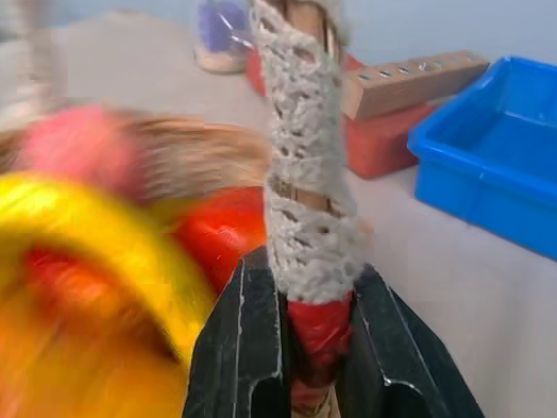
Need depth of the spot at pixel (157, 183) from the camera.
21.2 cm

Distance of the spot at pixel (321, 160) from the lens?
6.2 cm

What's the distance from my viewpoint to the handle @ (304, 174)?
6.2 cm

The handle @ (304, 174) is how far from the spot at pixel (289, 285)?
1.8 cm

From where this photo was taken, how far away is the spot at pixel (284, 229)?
6.4 cm

